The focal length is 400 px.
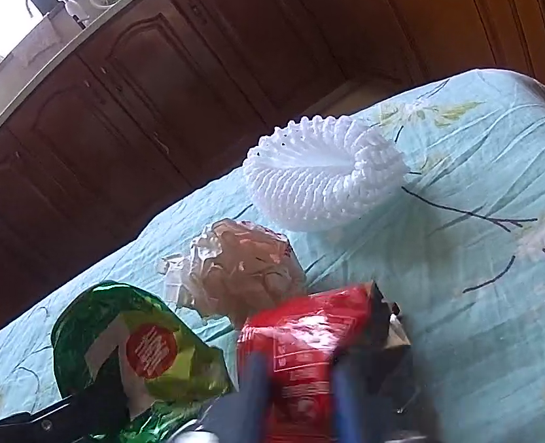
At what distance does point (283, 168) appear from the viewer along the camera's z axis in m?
0.209

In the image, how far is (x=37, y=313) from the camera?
1.368 ft

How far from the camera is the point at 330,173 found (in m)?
0.190

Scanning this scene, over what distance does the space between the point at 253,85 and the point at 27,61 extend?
3.540 ft

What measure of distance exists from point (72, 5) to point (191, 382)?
5.751 feet

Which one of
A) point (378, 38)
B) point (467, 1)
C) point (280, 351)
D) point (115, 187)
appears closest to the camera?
point (280, 351)

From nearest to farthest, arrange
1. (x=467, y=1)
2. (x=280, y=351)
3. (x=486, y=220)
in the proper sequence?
(x=280, y=351) < (x=486, y=220) < (x=467, y=1)

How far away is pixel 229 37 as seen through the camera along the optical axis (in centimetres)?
125.6

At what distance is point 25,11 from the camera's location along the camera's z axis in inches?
58.79

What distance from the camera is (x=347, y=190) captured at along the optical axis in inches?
7.07

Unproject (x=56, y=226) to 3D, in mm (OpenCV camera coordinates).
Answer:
(-806, 4, 1352)

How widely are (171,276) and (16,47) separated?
188.1 cm

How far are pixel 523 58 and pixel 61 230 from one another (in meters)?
1.492

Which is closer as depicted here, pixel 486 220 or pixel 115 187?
pixel 486 220

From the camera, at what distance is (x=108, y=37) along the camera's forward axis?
3.744ft

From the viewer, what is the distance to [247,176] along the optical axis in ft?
0.732

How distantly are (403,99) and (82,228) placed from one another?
4.514 ft

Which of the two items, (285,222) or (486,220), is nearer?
(486,220)

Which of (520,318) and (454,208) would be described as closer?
(520,318)

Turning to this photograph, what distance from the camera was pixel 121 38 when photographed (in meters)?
1.156

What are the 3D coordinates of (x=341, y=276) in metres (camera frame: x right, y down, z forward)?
(0.034, 0.027, 0.195)

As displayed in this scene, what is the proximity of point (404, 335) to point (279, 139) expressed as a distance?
0.430ft

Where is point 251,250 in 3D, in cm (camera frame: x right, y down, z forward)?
(-0.9, 1.2, 17.2)
